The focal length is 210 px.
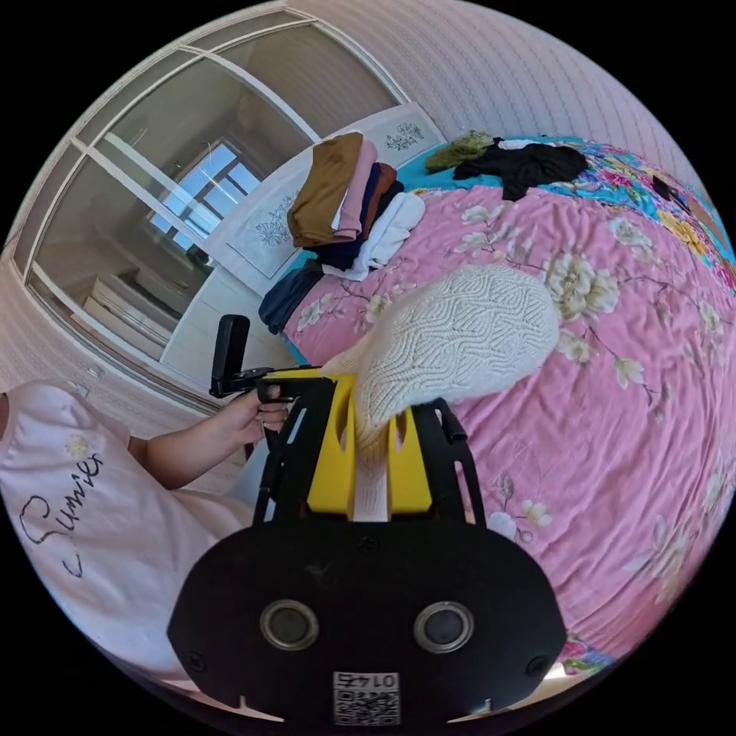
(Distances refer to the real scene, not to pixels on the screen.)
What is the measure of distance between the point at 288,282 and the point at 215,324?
806 mm

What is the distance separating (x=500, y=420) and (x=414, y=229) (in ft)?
2.116

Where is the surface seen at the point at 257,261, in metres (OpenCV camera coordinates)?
(-0.667, -0.679, 1.070)

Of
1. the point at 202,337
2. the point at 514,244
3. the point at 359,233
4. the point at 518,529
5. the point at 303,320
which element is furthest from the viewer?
the point at 202,337

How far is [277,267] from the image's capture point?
1137mm

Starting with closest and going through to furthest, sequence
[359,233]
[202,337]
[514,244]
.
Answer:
[514,244], [359,233], [202,337]

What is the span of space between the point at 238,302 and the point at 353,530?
1.578m

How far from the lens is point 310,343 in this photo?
641 millimetres

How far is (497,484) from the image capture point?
0.229m

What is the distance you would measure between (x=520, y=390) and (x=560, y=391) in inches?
2.33

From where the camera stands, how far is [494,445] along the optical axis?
0.253 meters

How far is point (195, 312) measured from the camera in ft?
3.695

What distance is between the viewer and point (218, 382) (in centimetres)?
24.7

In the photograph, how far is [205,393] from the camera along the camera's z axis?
1.345 m

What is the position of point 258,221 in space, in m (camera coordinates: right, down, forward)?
(-0.635, -0.887, 0.947)

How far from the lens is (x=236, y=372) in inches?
10.37

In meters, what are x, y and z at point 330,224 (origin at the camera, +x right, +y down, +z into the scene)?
(-0.099, -0.386, 0.463)

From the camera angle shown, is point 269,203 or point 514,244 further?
point 269,203

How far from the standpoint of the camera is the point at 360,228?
50.4 cm

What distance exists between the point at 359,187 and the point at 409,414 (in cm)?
64.6

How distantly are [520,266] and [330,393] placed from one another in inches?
18.91

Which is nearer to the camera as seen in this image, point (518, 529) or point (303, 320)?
point (518, 529)
